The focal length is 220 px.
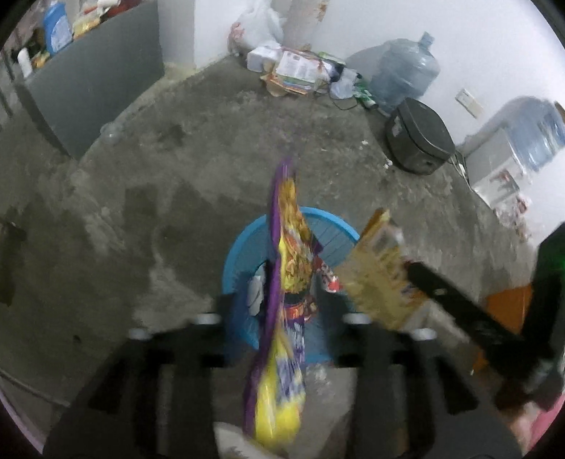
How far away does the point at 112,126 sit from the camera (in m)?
0.59

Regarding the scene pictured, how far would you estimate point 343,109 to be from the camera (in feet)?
2.70

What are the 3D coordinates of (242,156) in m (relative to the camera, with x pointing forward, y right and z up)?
(0.640, -0.121, 0.221)

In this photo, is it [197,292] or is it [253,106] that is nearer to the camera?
[197,292]

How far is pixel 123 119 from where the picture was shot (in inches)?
23.90

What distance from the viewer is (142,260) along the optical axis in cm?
48.0

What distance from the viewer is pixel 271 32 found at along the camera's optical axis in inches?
29.83

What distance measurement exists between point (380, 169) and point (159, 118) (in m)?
0.83

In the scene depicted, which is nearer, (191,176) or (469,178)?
(191,176)

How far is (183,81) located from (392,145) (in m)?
0.91

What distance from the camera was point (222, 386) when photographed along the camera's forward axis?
16.82 inches

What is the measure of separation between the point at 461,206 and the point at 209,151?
108.9cm

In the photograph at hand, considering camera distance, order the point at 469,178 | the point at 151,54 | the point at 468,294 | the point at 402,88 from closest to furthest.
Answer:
the point at 151,54
the point at 468,294
the point at 402,88
the point at 469,178

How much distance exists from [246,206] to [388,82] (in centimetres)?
86.9

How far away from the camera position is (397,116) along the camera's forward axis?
0.69 meters

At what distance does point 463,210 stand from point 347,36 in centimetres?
103.5

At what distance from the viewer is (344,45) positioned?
0.83m

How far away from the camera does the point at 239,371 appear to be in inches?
17.65

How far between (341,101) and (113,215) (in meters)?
0.98

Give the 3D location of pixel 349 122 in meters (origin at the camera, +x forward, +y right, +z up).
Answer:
(0.796, 0.272, 0.433)

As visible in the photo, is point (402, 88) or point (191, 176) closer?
point (191, 176)

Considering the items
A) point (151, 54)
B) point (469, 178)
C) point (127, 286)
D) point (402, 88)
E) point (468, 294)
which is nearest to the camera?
point (127, 286)

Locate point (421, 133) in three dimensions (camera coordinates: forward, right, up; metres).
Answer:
(0.597, 0.473, 0.322)
